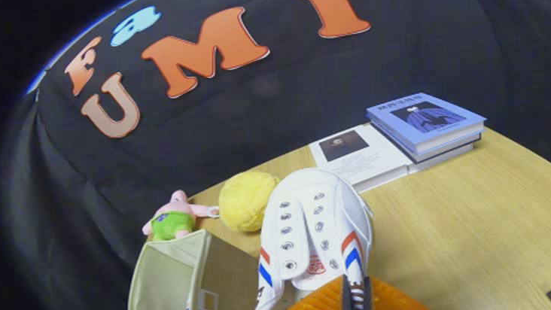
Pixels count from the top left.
* **nearer of the surface at [451, 263] and the surface at [173, 63]:** The surface at [451, 263].
* **spatial distance the surface at [184, 92] to the surface at [441, 89]:** 81.2 cm.
* **the surface at [515, 129] → the surface at [173, 63] length:** 131.6 cm.
* **the surface at [515, 129] depth:** 59.8 cm.
* **the surface at [441, 89] camera depth:** 60.6 cm.
